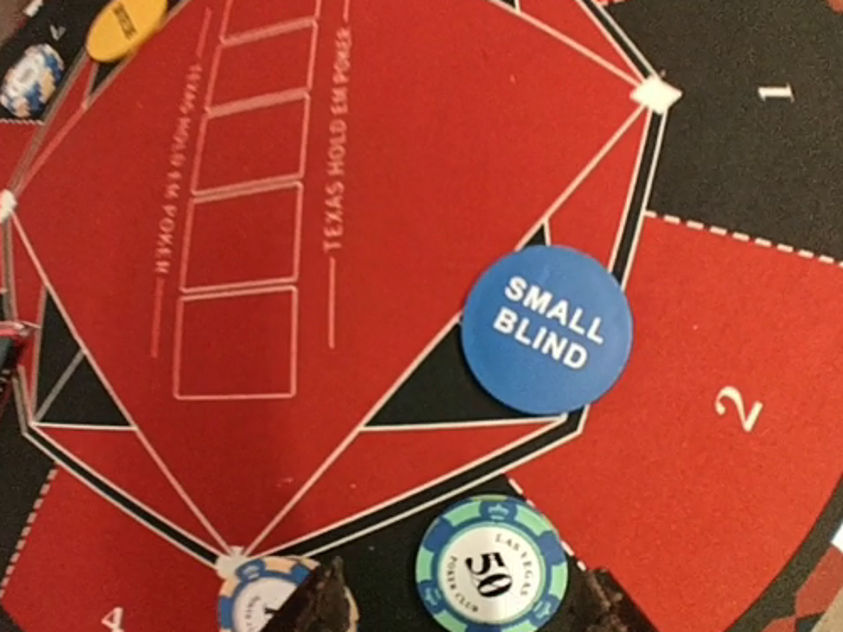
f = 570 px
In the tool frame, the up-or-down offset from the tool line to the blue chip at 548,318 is 0.017 m up.
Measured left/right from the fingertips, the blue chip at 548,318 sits 0.025 m right.
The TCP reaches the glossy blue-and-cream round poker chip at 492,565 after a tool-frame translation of 0.009 m right, 0.032 m down and 0.034 m forward.
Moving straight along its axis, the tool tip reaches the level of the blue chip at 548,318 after 0.080 m.
